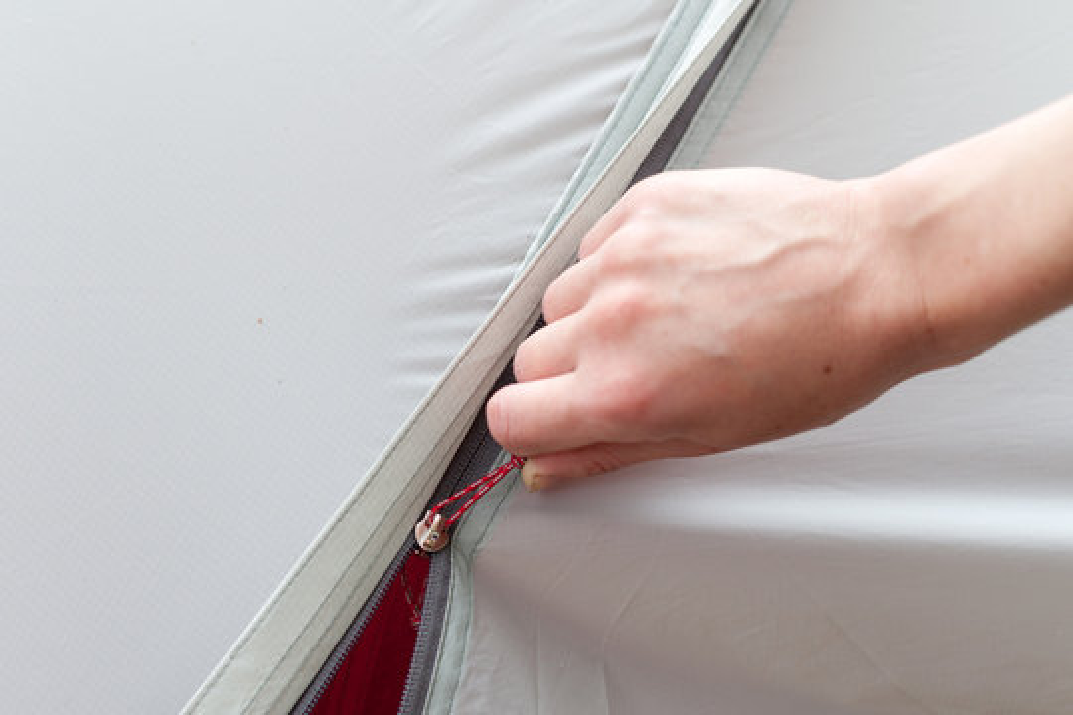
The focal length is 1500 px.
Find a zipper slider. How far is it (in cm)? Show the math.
Location: (440, 525)
Edge pixels: (418, 545), (515, 455)
Span in the image = √((515 - 418)² + (545 - 455)²) = 132 px
True span ≈ 3.1 cm
Depth = focal length · true span / span in the image = 1500 · 3.1 / 132 = 35.2 cm
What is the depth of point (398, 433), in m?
0.34
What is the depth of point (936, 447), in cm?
36.4
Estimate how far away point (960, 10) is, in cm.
36.5
